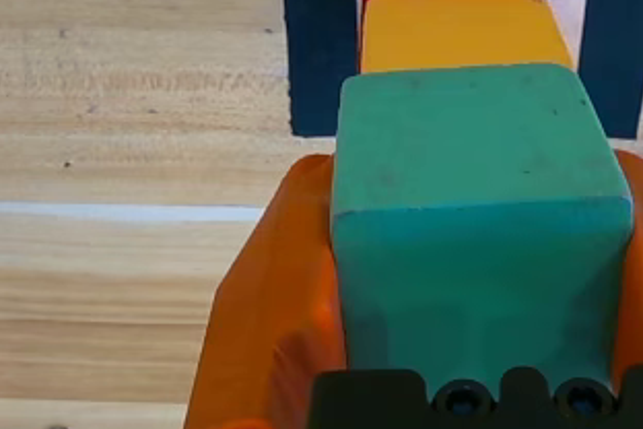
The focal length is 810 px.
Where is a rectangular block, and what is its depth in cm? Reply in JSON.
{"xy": [483, 196], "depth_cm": 11.1}
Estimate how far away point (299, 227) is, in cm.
11.7
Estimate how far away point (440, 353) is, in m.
0.123
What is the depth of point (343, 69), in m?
0.231
